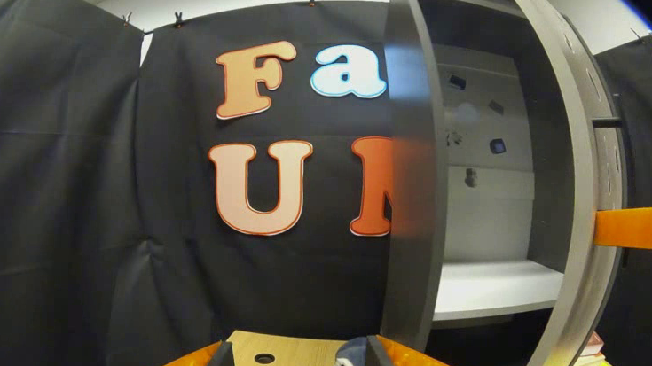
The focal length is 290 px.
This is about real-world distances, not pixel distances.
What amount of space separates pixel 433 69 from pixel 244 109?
0.691 meters

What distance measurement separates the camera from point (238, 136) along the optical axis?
0.877m

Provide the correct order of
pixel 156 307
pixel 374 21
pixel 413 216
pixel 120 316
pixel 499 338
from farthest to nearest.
pixel 374 21 → pixel 156 307 → pixel 120 316 → pixel 499 338 → pixel 413 216

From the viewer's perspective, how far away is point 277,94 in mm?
885

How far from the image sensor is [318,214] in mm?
826

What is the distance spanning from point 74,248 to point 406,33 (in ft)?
3.239

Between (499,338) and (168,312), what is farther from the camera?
(168,312)

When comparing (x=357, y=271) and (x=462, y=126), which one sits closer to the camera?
(x=462, y=126)

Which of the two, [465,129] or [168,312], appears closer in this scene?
[465,129]

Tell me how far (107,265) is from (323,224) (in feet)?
2.271

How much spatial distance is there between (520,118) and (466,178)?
0.273m

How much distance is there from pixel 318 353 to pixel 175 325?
1.752 ft

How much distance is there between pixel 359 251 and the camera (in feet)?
2.640

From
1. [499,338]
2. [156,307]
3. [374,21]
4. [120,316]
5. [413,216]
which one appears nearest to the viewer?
[413,216]

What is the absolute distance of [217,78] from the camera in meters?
0.911

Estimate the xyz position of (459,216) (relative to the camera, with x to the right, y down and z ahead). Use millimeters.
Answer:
(311, 80, 613)

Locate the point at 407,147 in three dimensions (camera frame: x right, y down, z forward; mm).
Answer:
(147, -75, 501)

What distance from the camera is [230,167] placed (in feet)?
2.829

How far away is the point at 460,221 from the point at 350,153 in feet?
1.238

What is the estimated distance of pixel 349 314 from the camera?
80.9 cm

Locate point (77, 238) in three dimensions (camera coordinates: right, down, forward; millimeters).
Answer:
(-711, 155, 577)

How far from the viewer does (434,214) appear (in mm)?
330

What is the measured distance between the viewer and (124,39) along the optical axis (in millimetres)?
800
